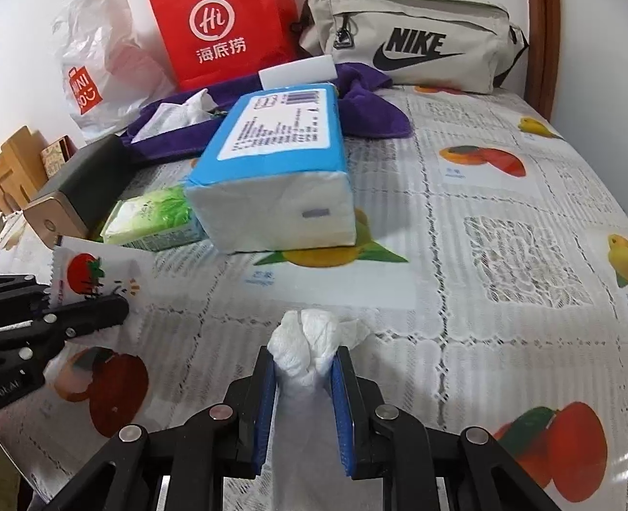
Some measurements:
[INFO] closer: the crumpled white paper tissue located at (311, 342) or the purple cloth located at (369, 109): the crumpled white paper tissue
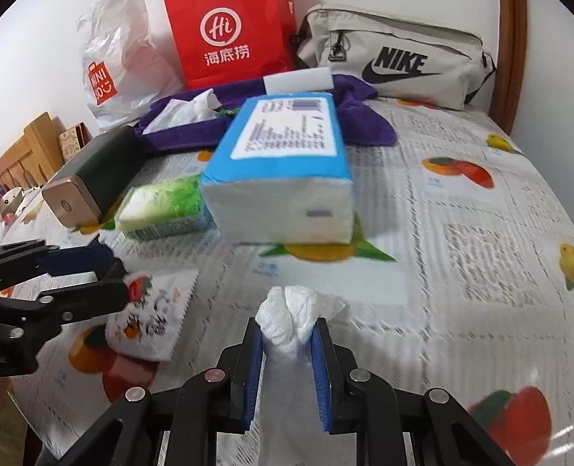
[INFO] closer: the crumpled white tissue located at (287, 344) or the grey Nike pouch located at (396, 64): the crumpled white tissue
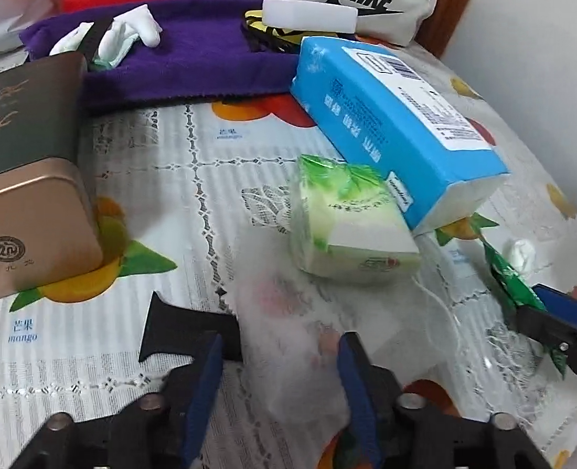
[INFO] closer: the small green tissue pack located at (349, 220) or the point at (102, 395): the point at (102, 395)
